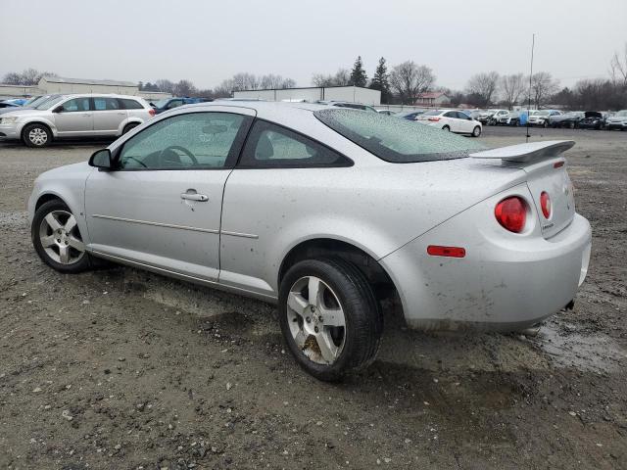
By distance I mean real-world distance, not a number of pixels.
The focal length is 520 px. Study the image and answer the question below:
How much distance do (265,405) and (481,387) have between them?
46.3 inches

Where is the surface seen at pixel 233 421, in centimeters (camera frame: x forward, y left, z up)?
(249, 39, -90)

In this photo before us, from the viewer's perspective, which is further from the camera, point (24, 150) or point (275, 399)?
point (24, 150)

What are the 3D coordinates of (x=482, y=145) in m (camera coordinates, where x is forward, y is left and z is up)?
(3.59, -1.17, 0.62)

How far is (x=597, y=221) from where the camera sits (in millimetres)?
6547

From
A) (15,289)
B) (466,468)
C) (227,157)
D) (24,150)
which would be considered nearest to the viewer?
(466,468)

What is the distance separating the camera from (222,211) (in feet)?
10.2

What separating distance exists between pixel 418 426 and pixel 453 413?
217mm

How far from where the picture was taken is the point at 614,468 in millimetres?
2189

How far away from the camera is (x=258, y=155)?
123 inches

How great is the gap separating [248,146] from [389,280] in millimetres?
1221

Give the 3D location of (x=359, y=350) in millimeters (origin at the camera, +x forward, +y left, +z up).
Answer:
(2605, -230, -581)

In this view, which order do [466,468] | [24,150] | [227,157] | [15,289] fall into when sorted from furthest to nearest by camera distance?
[24,150] > [15,289] > [227,157] > [466,468]

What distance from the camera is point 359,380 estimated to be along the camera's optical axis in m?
2.87

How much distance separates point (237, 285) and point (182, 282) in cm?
122

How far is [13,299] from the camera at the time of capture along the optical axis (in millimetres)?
3873

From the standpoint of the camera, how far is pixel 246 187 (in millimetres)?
3033

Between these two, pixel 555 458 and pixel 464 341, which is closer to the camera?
pixel 555 458

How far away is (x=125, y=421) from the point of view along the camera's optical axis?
8.12ft

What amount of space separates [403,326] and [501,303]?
118 cm

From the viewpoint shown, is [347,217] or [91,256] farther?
[91,256]

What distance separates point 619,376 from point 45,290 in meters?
4.02

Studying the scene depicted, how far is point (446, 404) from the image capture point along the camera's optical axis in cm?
264
